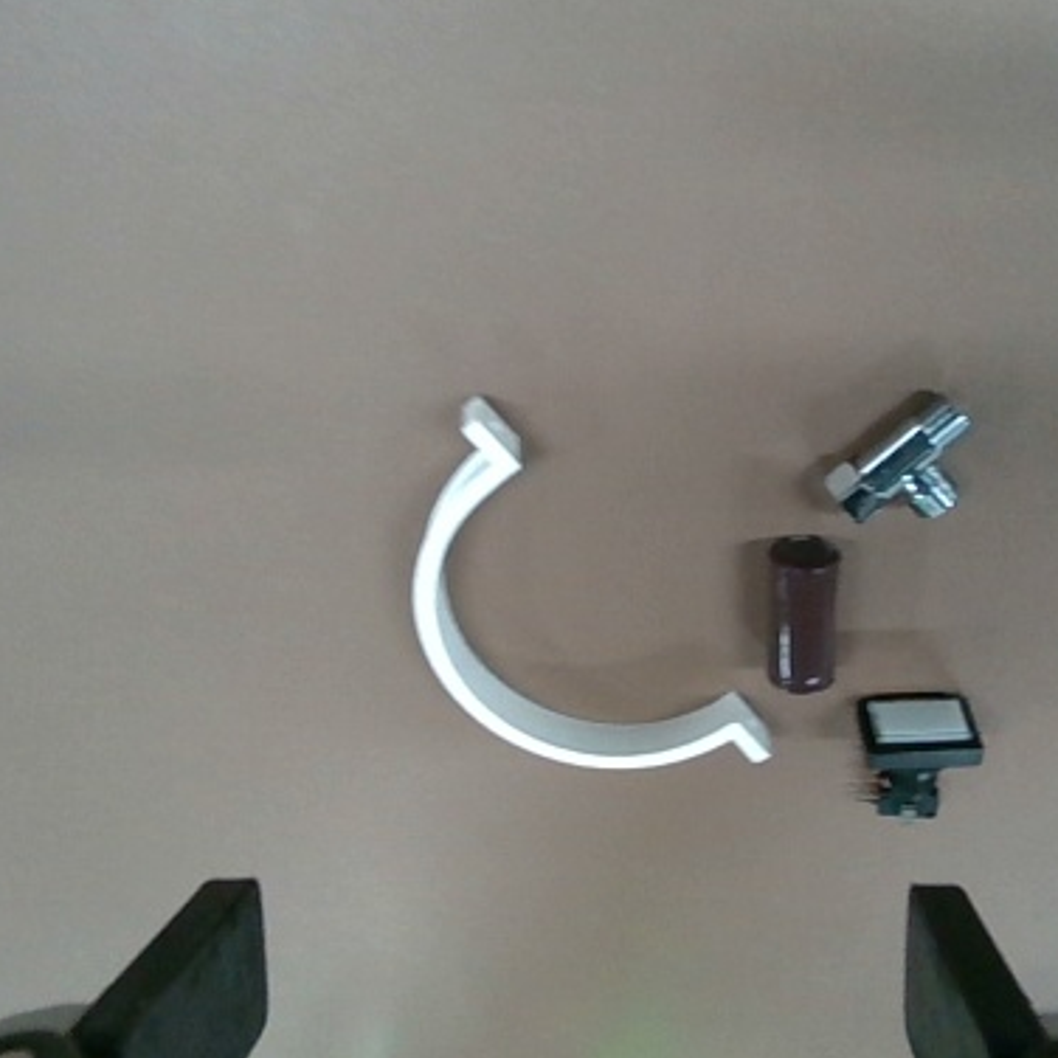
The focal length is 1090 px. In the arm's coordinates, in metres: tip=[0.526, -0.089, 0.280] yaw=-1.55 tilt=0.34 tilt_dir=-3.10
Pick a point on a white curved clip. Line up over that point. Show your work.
White curved clip: at (566, 738)
Going straight down, the gripper lands at: (615, 387)
Gap right in the image ≈ -0.027 m
Gap up in the image ≈ -0.158 m
Image right, in the arm's axes = (cos(yaw), sin(yaw)) = (cos(-1.55), sin(-1.55)) = (0.021, -1.000)
Image up, in the arm's axes = (-sin(yaw), cos(yaw)) = (1.000, 0.021)
Move = gap right · image right + gap up · image up = -0.027 · (0.021, -1.000) + (-0.158) · (1.000, 0.021) = (-0.159, 0.024) m
New position = tip + move = (0.526, -0.089) + (-0.159, 0.024) = (0.367, -0.065) m
Distance to move = √((-0.159)² + 0.024²) = 0.161 m
Lined up to begin with (within 0.02 m)? 0.161 ≥ 0.02, so no
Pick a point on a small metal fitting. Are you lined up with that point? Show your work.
Small metal fitting: at (899, 465)
Going straight down, the gripper lands at: (615, 387)
Gap right in the image ≈ 0.108 m
Gap up in the image ≈ -0.028 m
Image right, in the arm's axes = (cos(yaw), sin(yaw)) = (cos(-1.55), sin(-1.55)) = (0.021, -1.000)
Image up, in the arm's axes = (-sin(yaw), cos(yaw)) = (1.000, 0.021)
Move = gap right · image right + gap up · image up = 0.108 · (0.021, -1.000) + (-0.028) · (1.000, 0.021) = (-0.026, -0.109) m
New position = tip + move = (0.526, -0.089) + (-0.026, -0.109) = (0.500, -0.198) m
Distance to move = √((-0.026)² + (-0.109)²) = 0.112 m
Lined up (within 0.02 m)? 0.112 ≥ 0.02, so no
